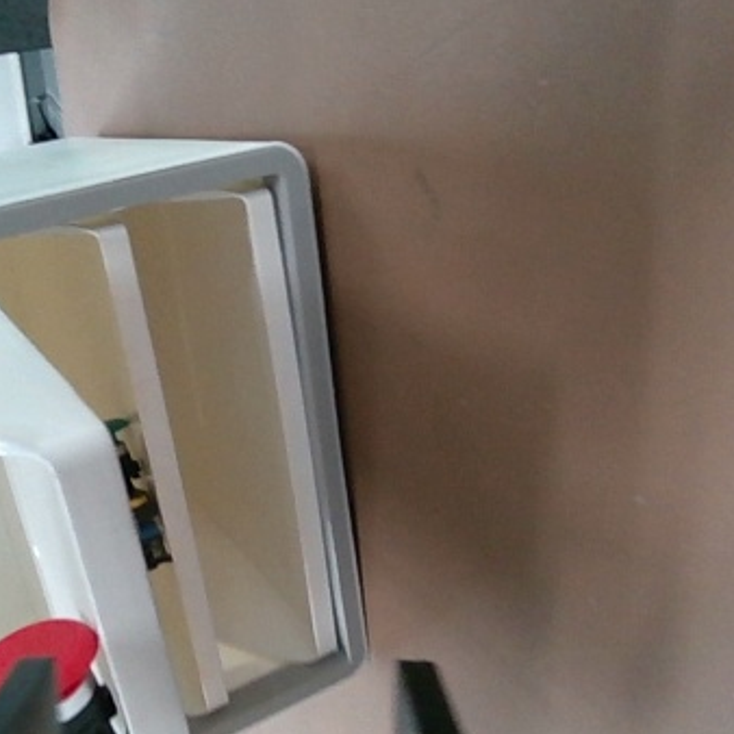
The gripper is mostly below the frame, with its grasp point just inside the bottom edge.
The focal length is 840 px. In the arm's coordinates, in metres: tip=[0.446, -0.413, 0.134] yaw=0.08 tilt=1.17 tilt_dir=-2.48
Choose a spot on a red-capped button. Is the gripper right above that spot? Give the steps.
Red-capped button: at (64, 639)
Spot straight below the gripper: (714, 498)
Offset right in the picture ≈ -0.098 m
Offset up in the picture ≈ -0.069 m
Picture right, in the arm's axes = (cos(yaw), sin(yaw)) = (cos(0.08), sin(0.08)) = (0.997, 0.080)
Picture up, in the arm's axes = (-sin(yaw), cos(yaw)) = (-0.080, 0.997)
Move = offset right × picture right + offset up × picture up = -0.098 × (0.997, 0.080) + (-0.069) × (-0.080, 0.997) = (-0.092, -0.077) m
Target = tip + move = (0.446, -0.413) + (-0.092, -0.077) = (0.354, -0.490) m
Distance to move = √((-0.092)² + (-0.077)²) = 0.120 m
Lined up (within 0.02 m)? 0.120 ≥ 0.02, so no
